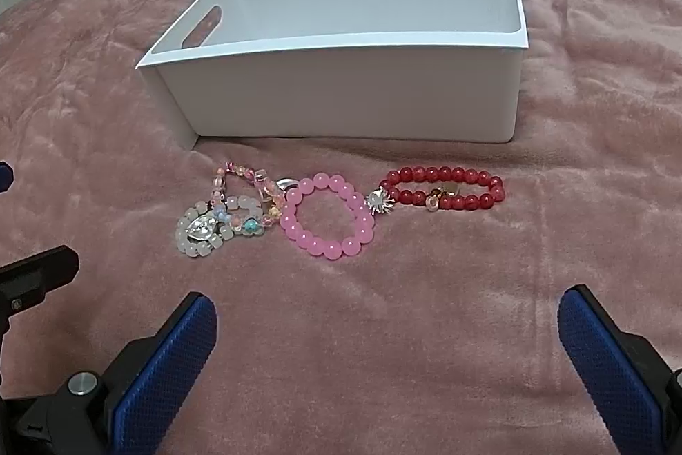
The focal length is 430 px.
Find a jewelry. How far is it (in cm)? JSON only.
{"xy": [325, 248], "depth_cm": 26.7}
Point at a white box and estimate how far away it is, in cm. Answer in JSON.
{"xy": [406, 39], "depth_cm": 24.3}
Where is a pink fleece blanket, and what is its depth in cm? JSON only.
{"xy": [386, 425], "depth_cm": 18.7}
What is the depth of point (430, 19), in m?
0.401
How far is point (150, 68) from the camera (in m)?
0.293
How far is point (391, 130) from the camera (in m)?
0.316
